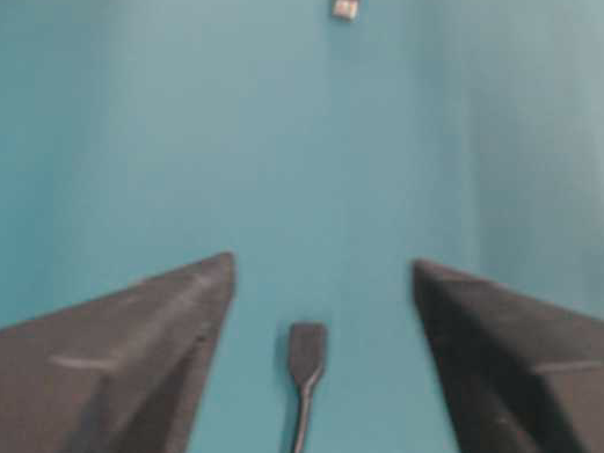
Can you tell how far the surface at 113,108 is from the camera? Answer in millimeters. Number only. 396
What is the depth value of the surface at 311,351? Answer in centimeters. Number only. 33.3
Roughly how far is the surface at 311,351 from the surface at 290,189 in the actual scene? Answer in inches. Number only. 3.4
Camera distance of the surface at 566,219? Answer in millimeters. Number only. 366
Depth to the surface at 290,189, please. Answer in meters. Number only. 0.374
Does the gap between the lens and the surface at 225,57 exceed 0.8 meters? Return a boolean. False
